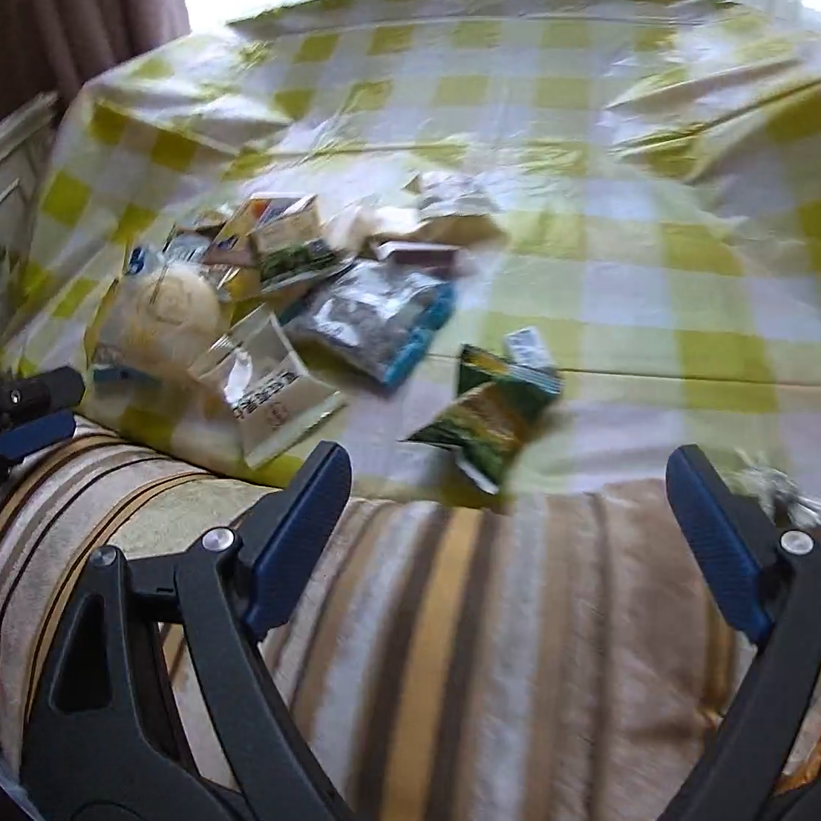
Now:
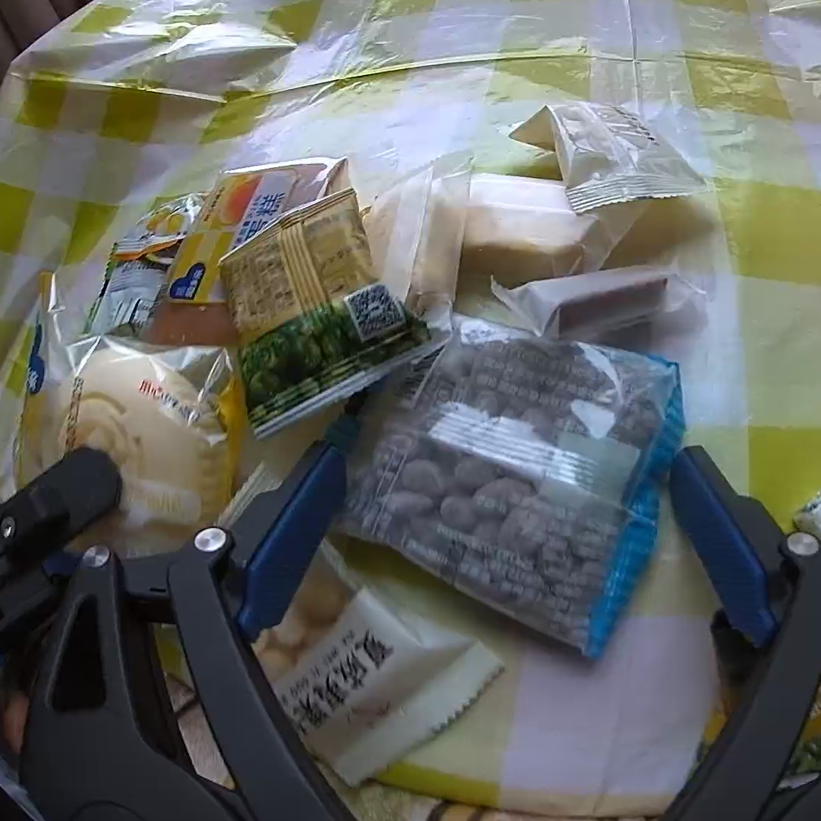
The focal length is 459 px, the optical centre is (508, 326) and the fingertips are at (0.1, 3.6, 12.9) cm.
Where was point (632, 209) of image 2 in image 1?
[447, 219]
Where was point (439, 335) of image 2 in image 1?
[346, 264]
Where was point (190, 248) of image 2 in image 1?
[229, 228]
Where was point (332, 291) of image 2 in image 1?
[303, 240]
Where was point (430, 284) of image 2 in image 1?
[347, 246]
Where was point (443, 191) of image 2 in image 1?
[361, 211]
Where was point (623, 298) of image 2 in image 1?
[431, 255]
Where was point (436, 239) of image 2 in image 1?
[353, 229]
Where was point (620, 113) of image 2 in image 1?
[463, 177]
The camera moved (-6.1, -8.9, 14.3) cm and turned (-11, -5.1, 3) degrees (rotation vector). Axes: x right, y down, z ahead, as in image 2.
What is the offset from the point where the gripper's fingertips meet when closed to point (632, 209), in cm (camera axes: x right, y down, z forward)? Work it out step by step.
Match in image 1: (447, 219)
Lens distortion: small
Corrected for the turn = (447, 219) rotated by (11, 5.1, -3) degrees = (477, 124)
Disparity in x = 477 - 632 = -155 px
Pixels from centre = 477 - 508 = -31 px
Depth = (focal length * move right - pixels from centre * move ahead) / disparity = (459 * (-6.1) - (-31) * 14.3) / (-155) = (-2799.9 - (-443.3)) / (-155) = -2356.6 / (-155) = 15.2 cm
Right of the camera: about 4.3 cm
Down from the camera: about -4.1 cm
From the fingertips = (right, down, depth) - fingertips = (4.3, -4.1, 15.2) - (0.1, 3.6, 12.9) = (4.2, -7.7, 2.3) cm
Between the fingers? no
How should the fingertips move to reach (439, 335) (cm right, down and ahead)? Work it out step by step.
Match in image 1: (346, 264)
Lens distortion: small
Corrected for the turn = (346, 264) rotated by (11, 5.1, -3) degrees = (379, 182)
Disparity in y = 182 - 335 = -153 px
Pixels from centre = 182 - 326 = -144 px
Depth = (focal length * move down - pixels from centre * move ahead) / disparity = (459 * (-8.9) - (-144) * 14.3) / (-153) = (-4085.1 - (-2059.2)) / (-153) = -2025.9 / (-153) = 13.2 cm
Right of the camera = (x - centre x) * depth / focal length = (439 - 508) * 13.2 / 459 = -2.0 cm
Down from the camera = (y - centre y) * depth / focal length = (335 - 326) * 13.2 / 459 = 0.3 cm
From the fingertips = (right, down, depth) - fingertips = (-2.0, 0.3, 13.2) - (0.1, 3.6, 12.9) = (-2.1, -3.3, 0.3) cm
Between the fingers? no
